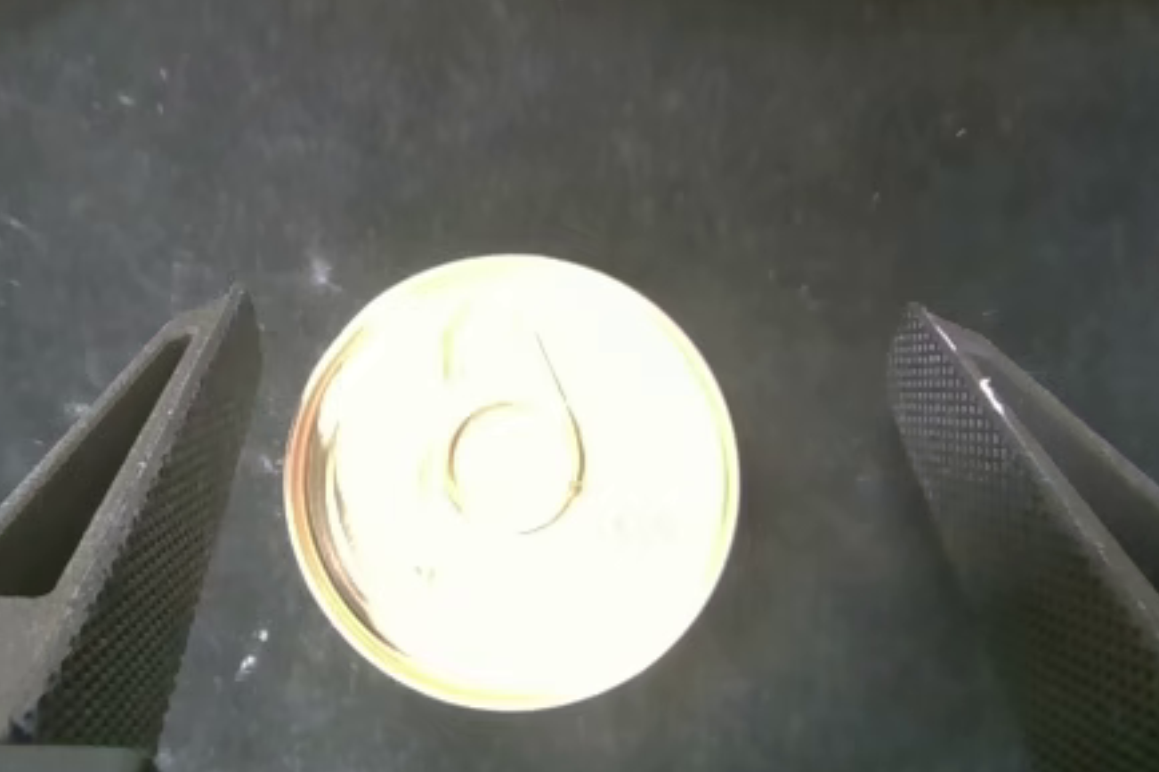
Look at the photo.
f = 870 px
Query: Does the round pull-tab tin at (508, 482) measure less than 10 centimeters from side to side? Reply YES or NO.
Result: YES
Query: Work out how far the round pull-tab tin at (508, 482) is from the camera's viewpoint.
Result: Maybe 12.8 centimeters.
